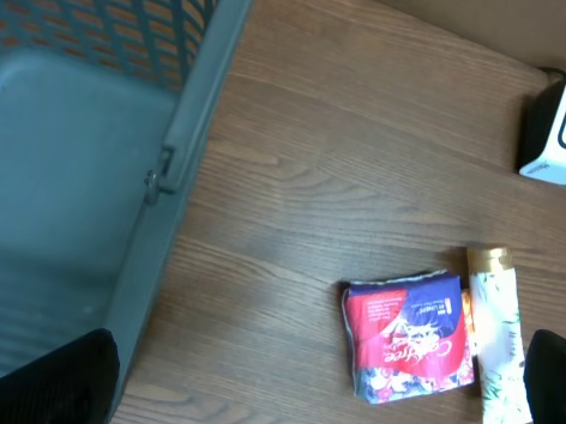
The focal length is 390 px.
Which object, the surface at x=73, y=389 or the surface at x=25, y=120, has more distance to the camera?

The surface at x=25, y=120.

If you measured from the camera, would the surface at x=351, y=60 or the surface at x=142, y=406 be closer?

the surface at x=142, y=406

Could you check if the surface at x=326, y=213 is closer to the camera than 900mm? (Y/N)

Y

